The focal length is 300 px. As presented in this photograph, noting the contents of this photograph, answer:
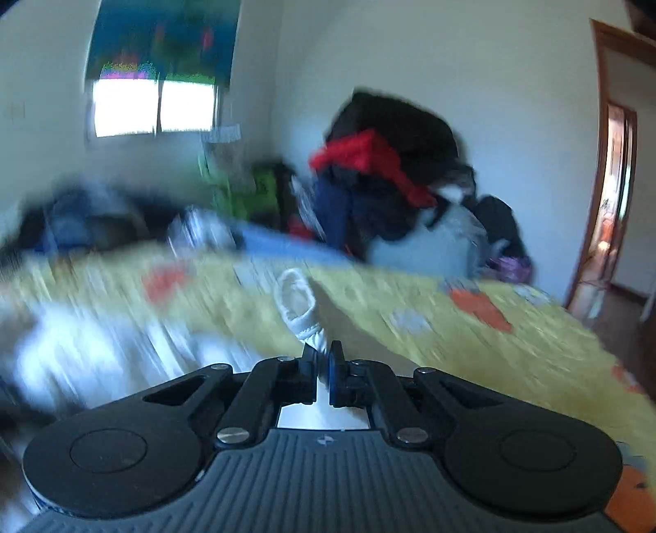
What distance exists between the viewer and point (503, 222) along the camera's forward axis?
1.540 metres

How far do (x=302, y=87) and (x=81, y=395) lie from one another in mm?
2705

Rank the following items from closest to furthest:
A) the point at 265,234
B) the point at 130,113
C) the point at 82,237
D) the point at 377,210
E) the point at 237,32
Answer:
1. the point at 82,237
2. the point at 265,234
3. the point at 377,210
4. the point at 130,113
5. the point at 237,32

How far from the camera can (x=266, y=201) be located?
2239 millimetres

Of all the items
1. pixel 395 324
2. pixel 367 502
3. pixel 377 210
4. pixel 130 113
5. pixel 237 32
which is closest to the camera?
pixel 367 502

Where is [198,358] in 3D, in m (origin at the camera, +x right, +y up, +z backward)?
(-0.133, -0.091, -0.299)

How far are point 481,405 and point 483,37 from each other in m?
2.224

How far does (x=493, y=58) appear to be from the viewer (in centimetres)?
132.8

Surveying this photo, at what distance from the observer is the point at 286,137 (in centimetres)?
254.8

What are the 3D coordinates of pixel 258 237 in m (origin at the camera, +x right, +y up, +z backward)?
(-0.168, 0.095, -0.780)

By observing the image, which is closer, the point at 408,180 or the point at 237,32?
the point at 408,180

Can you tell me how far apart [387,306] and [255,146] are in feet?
8.172

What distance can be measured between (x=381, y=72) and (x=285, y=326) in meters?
2.127

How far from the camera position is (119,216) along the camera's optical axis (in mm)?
642

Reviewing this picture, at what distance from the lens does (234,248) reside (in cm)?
78.5

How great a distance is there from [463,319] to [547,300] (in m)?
0.267

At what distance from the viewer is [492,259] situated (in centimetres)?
145.3

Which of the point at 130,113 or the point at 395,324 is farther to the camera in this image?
the point at 130,113

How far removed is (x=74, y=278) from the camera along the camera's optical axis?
1.578ft

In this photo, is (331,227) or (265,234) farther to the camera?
(331,227)

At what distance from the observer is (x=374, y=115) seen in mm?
1416

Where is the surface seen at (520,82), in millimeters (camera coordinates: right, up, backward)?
(1203, 1167, -1290)

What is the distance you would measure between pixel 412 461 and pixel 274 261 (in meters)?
0.613
